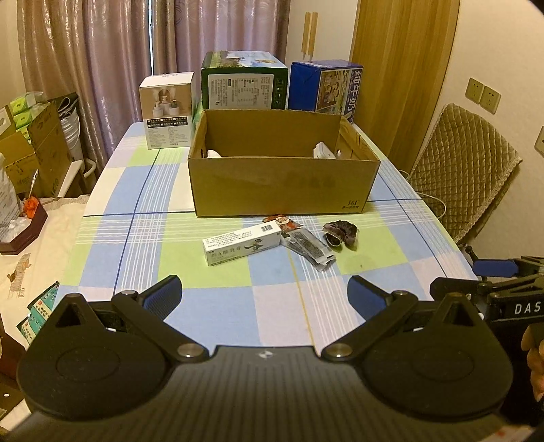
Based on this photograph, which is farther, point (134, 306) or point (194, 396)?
point (134, 306)

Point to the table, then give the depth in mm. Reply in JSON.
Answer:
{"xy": [211, 316], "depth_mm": 334}

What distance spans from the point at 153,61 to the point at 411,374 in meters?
1.681

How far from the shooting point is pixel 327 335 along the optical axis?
32.2 cm

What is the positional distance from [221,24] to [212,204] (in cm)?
131.7

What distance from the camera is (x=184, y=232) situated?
1.470 feet

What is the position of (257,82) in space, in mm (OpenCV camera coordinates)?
(-18, -313, 537)

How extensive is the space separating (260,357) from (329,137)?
2.039ft

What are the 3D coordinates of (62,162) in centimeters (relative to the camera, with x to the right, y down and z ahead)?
(-111.0, -29.6, 104.1)

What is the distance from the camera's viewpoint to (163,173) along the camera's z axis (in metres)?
0.568

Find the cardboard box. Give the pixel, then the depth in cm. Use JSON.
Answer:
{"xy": [284, 185], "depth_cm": 44.0}

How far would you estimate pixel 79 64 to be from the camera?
1.032 metres

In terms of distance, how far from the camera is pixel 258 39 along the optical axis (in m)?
1.309

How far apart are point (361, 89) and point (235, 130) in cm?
55.4

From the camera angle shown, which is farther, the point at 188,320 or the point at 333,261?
the point at 333,261

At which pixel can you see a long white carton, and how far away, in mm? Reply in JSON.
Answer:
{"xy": [243, 245], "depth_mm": 399}

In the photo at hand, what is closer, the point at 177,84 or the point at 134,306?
the point at 134,306

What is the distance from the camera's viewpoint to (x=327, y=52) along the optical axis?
86.8 centimetres

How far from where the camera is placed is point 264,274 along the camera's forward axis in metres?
0.395

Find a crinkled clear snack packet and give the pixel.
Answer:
[308, 248]

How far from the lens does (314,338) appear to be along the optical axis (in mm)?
319

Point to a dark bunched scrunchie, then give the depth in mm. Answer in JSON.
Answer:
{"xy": [341, 234], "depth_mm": 425}
